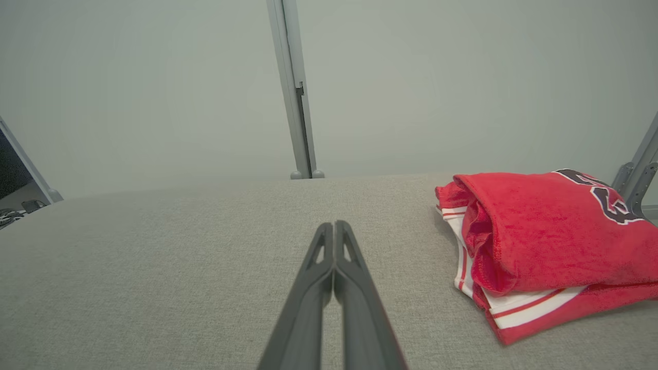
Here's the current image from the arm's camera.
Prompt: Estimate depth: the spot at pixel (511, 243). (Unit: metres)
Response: 0.222

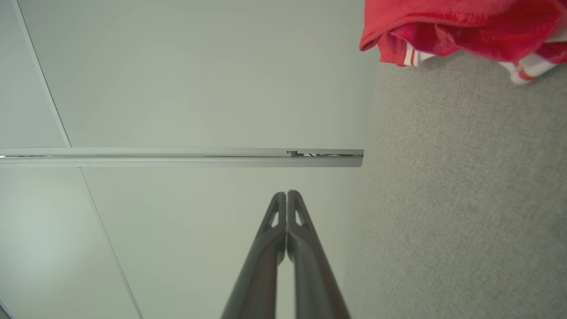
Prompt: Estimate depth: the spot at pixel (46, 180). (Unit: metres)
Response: 0.793

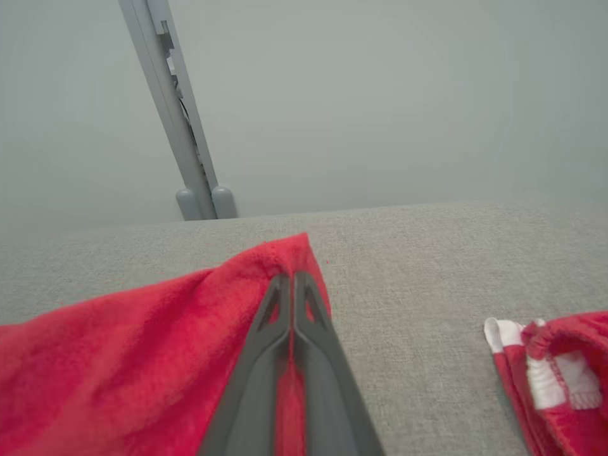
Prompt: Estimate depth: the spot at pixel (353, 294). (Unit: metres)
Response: 0.199

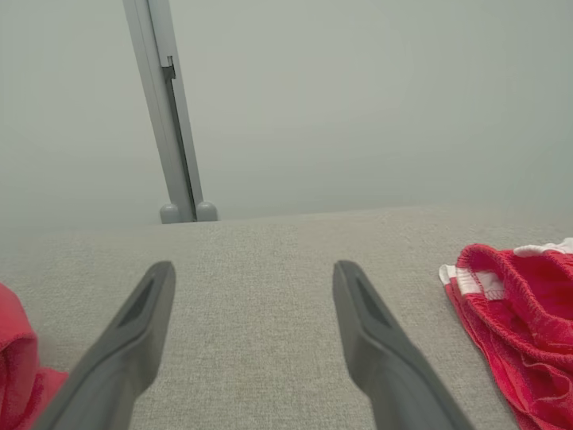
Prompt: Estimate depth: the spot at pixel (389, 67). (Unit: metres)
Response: 0.666

